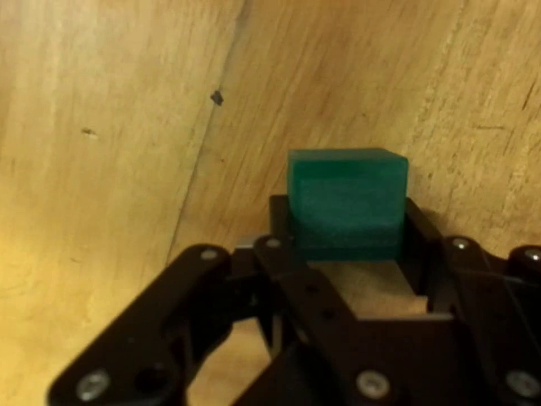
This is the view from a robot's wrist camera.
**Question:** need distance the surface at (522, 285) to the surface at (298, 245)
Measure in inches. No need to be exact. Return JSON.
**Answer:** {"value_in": 3}

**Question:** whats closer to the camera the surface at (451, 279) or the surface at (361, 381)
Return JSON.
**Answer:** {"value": "surface at (361, 381)"}

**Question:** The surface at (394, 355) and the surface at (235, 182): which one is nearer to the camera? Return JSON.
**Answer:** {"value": "surface at (394, 355)"}

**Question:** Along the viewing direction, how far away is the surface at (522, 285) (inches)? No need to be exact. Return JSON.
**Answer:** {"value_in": 5}

